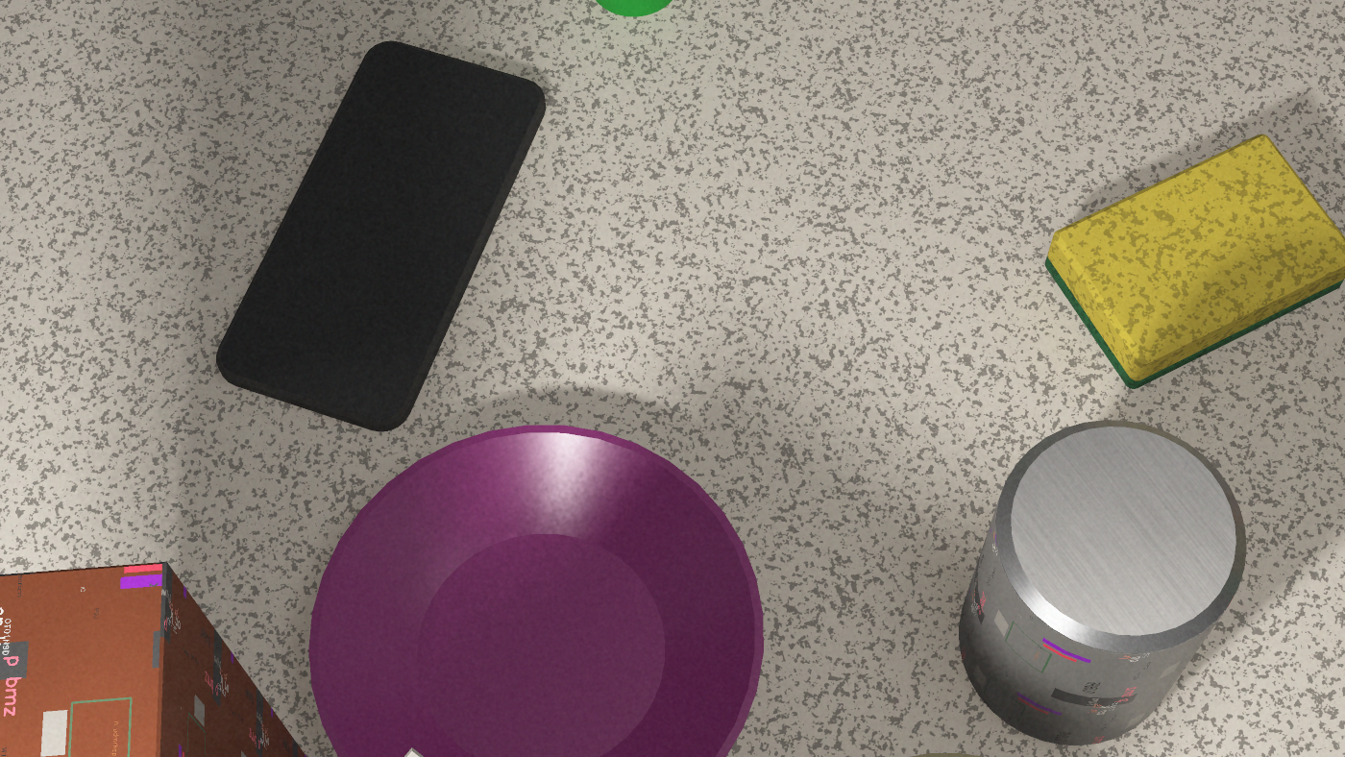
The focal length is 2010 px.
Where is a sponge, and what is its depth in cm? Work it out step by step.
Pixel: (1197, 260)
Edge pixels: (1080, 317), (1316, 199)
Size in pixels = sqrt((1316 - 1080)**2 + (317 - 199)**2) = 264 px
True size ~ 9.7 cm
Depth = focal length * true size / size in pixels = 2010 * 9.7 / 264 = 73.9 cm
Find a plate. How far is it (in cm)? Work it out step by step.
Pixel: (537, 607)
Edge pixels: (318, 591), (758, 591)
Size in pixels = 758 - 318 = 440 px
True size ~ 14.9 cm
Depth = focal length * true size / size in pixels = 2010 * 14.9 / 440 = 68.1 cm
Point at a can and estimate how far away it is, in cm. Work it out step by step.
Pixel: (1099, 580)
Edge pixels: (984, 544), (1215, 624)
Size in pixels = sqrt((1215 - 984)**2 + (624 - 544)**2) = 244 px
True size ~ 7.1 cm
Depth = focal length * true size / size in pixels = 2010 * 7.1 / 244 = 58.5 cm
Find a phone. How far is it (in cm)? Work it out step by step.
Pixel: (382, 236)
Edge pixels: (296, 194), (472, 273)
Size in pixels = sqrt((472 - 296)**2 + (273 - 194)**2) = 193 px
True size ~ 7.7 cm
Depth = focal length * true size / size in pixels = 2010 * 7.7 / 193 = 80.2 cm
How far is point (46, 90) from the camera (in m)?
0.800
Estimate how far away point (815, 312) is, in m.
0.750
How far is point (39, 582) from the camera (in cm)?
48.2
